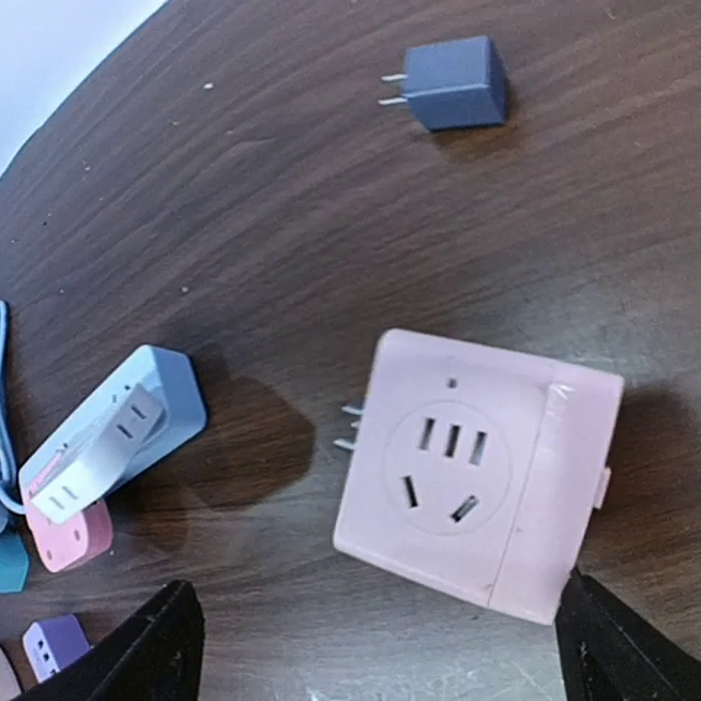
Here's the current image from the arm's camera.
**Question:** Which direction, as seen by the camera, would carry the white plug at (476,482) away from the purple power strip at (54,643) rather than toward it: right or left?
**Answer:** right

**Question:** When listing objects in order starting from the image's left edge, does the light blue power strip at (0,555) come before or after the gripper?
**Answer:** before

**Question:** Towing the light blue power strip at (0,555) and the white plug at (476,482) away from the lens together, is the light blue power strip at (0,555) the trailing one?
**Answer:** no

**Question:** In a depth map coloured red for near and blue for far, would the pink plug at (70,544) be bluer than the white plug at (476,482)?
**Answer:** yes

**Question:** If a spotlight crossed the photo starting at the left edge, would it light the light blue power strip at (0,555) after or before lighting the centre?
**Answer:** before

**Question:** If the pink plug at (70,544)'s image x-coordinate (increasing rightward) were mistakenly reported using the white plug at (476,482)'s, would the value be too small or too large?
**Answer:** too large

